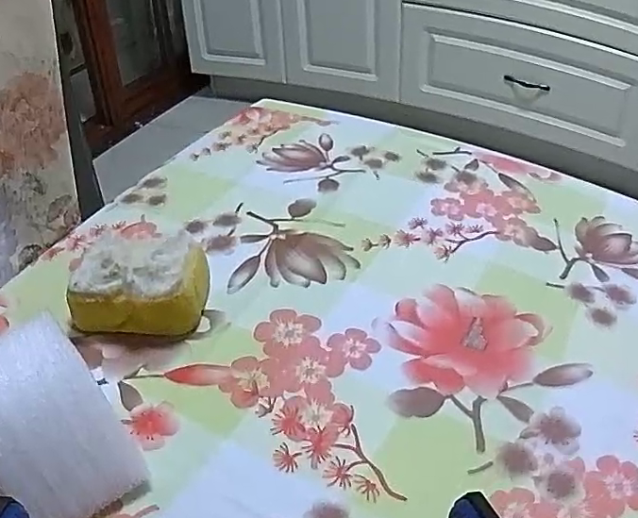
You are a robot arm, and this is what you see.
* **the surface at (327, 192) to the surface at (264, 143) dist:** 0.08 m
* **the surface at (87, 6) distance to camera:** 1.64 m
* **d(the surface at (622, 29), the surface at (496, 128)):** 0.49 m
